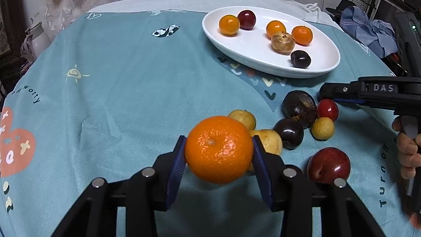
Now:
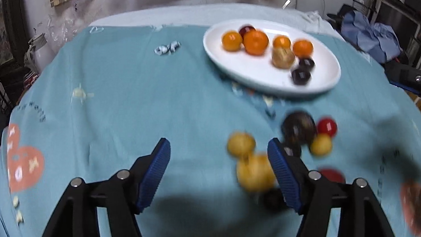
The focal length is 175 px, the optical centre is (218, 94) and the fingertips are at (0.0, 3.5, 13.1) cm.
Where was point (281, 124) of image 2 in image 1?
[281, 104]
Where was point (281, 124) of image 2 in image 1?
[282, 104]
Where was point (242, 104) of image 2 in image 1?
[240, 84]
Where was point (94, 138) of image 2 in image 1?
[87, 117]
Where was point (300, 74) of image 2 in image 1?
[300, 57]
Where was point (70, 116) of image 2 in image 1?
[64, 95]
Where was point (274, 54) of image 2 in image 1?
[273, 38]
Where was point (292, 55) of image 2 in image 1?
[292, 40]
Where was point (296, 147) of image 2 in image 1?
[297, 128]
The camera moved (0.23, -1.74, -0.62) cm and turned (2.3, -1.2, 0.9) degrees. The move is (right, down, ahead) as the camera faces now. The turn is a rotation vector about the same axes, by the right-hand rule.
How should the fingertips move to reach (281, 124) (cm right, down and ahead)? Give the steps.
Same point in image 1: (281, 104)
Lens distortion: too large to triangulate
Depth by eye ≈ 19.1 cm
Right of the camera ≈ 7.3 cm
Down from the camera ≈ 3.4 cm
From the fingertips = (right, down, depth) - fingertips = (7.3, 3.4, 19.1) - (0.0, 3.5, 13.1) = (7.3, -0.1, 6.0) cm
Is that point where the fingertips would close? no
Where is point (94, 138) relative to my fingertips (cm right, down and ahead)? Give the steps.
Same point in image 1: (87, 117)
Lens distortion: too large to triangulate
Depth by eye ≈ 15.8 cm
Right of the camera ≈ -14.0 cm
Down from the camera ≈ 5.0 cm
From the fingertips = (right, down, depth) - fingertips = (-14.0, 5.0, 15.8) - (0.0, 3.5, 13.1) = (-14.0, 1.5, 2.7) cm
Is that point where the fingertips would close? no
